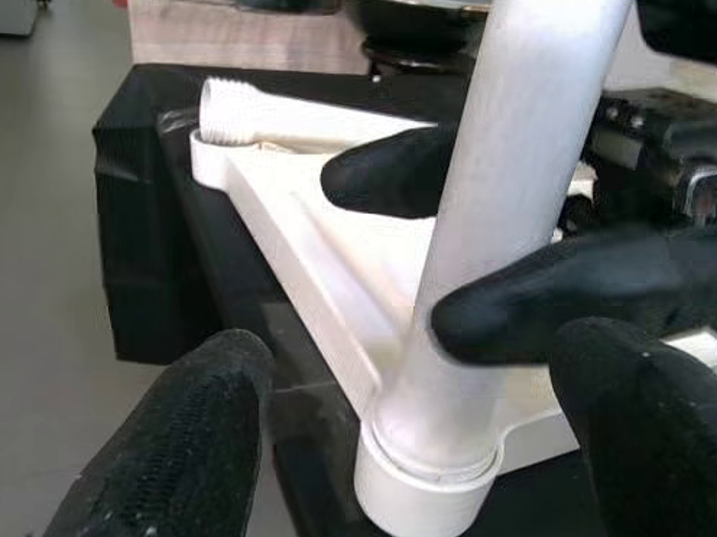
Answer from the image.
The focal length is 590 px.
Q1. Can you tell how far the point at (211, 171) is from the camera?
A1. Roughly 0.482 meters.

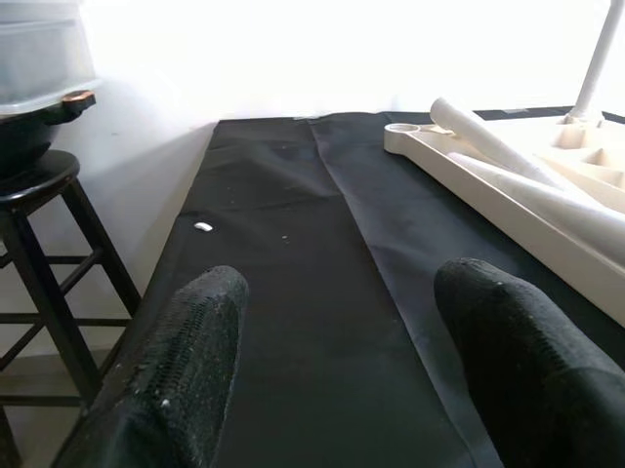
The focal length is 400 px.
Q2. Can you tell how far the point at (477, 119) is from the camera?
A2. Roughly 0.527 meters.

